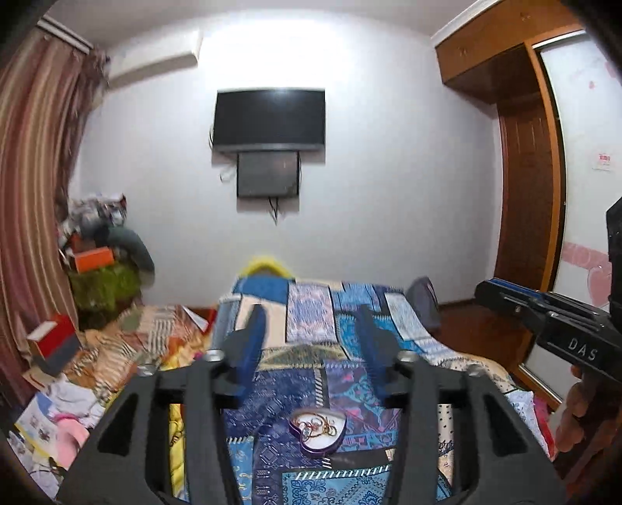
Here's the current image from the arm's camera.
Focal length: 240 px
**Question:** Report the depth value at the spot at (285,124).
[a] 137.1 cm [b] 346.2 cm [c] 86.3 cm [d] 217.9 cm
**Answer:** [a] 137.1 cm

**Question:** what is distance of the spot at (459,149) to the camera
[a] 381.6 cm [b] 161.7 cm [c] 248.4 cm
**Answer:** [b] 161.7 cm

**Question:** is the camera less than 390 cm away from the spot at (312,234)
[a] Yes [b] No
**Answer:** [a] Yes

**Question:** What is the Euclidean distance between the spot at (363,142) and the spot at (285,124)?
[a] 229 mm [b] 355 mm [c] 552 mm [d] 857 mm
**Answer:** [c] 552 mm

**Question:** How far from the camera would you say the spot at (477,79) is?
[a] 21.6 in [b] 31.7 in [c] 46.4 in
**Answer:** [c] 46.4 in

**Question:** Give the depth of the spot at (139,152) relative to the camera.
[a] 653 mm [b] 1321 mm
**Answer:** [b] 1321 mm

